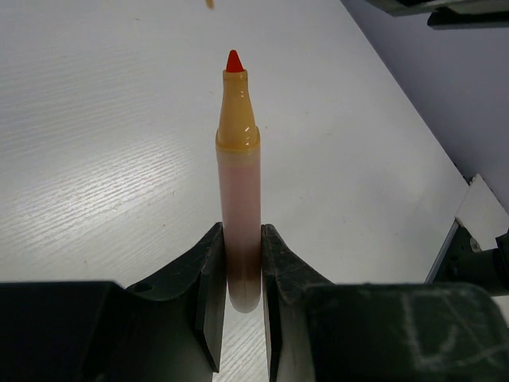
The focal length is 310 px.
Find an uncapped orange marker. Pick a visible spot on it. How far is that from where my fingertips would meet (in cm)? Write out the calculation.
Where the fingertips would meet: at (244, 229), depth ≈ 14.9 cm
Uncapped orange marker: at (238, 179), depth ≈ 10.1 cm
Forward = object depth − fingertip depth = 10.1 − 14.9 = -4.8 cm
Right of the fingertips ≈ 0.0 cm
Down from the fingertips ≈ -2.1 cm
Total distance = √(forward² + right² + down²) = √((-4.8)² + 0.0² + (-2.1)²) = 5.2 cm
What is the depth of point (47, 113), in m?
0.242
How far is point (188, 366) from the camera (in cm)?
6.4
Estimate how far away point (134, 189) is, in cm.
25.7
